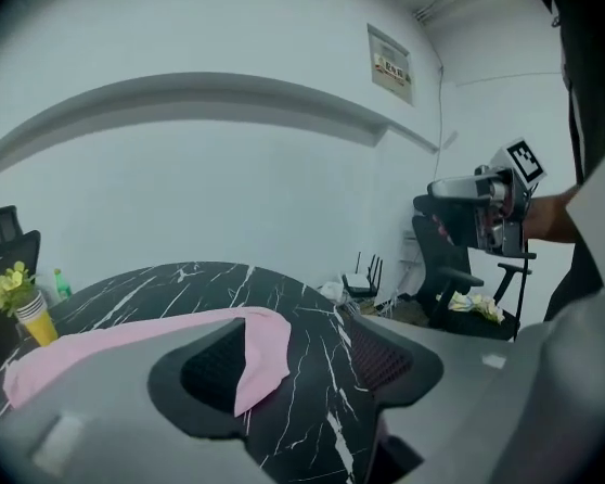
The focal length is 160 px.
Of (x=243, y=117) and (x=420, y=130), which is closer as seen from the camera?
(x=243, y=117)

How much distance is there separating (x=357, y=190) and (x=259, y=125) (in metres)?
0.697

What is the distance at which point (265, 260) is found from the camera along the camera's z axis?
91.2 centimetres

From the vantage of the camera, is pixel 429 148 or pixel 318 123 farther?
pixel 429 148

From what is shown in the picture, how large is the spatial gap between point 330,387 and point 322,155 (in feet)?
3.182

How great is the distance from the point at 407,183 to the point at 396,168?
16.3 cm

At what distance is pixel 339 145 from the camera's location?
2.889 feet

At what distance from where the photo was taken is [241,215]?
787mm

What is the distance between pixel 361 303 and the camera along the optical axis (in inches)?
38.36

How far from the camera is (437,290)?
854mm

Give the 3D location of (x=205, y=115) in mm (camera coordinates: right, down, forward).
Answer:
(-450, -594, 578)

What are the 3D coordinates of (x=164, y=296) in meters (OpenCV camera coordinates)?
(-0.347, 0.141, 0.326)

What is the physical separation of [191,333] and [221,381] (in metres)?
0.028

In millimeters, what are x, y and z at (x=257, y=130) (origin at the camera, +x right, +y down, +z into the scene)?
(-217, -547, 693)

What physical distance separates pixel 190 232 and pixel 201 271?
359mm

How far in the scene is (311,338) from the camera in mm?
282

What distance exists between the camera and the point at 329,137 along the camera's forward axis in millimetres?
841

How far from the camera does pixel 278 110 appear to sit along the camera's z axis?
2.281 ft

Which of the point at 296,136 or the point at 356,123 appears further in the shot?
the point at 356,123

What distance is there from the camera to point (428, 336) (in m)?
0.054

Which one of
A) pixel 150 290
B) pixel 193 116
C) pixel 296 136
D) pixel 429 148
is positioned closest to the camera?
pixel 150 290

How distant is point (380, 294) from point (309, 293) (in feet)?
3.698

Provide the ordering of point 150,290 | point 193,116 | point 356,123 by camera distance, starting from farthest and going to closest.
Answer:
point 356,123 > point 193,116 > point 150,290
